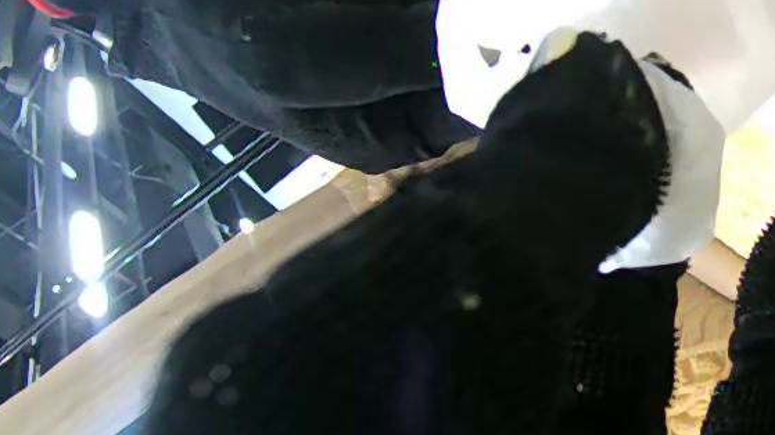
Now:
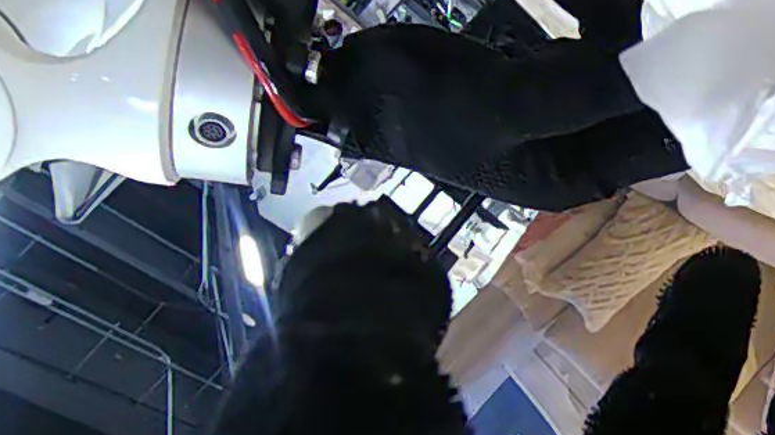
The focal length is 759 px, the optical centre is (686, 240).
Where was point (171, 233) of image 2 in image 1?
out of view
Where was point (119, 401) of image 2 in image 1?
out of view
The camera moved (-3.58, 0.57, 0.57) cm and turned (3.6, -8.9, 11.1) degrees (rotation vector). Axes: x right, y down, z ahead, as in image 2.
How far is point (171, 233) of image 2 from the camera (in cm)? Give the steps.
Match in image 1: out of view, so can't triangulate
Depth ≈ 433.6 cm
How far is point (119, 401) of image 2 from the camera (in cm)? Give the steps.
Match in image 1: out of view, so can't triangulate
Depth ≈ 391.0 cm
